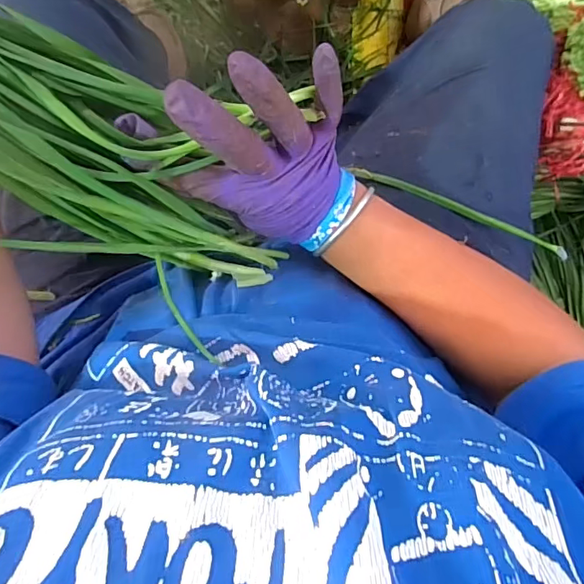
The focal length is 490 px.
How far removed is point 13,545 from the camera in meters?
0.184

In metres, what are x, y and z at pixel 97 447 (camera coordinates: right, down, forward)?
(-0.078, 0.060, 0.213)

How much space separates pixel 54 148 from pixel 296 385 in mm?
177

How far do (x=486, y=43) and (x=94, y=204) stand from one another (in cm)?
38.4

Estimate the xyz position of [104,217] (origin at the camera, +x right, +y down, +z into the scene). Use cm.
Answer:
(-10.4, -4.3, 27.0)

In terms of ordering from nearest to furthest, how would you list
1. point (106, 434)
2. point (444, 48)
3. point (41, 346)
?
1. point (106, 434)
2. point (41, 346)
3. point (444, 48)

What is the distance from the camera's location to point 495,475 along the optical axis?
205mm

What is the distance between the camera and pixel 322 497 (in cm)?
18.7

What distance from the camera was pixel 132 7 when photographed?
0.734m

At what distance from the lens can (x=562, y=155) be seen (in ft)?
1.935

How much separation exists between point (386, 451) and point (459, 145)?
0.297 metres

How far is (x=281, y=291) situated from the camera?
1.093 ft

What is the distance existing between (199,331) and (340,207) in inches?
4.73

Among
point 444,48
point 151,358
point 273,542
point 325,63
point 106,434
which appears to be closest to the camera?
point 273,542

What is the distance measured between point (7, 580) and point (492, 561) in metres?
0.157

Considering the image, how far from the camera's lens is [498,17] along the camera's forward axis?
438 millimetres

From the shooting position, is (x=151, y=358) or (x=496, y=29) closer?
(x=151, y=358)

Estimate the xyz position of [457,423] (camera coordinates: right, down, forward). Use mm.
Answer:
(72, 55, 225)

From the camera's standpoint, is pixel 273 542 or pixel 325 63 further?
pixel 325 63

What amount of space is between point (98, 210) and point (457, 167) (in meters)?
0.296

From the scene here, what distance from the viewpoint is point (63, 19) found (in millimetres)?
409

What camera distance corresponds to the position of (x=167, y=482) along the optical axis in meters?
0.201

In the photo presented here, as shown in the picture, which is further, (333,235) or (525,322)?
(333,235)
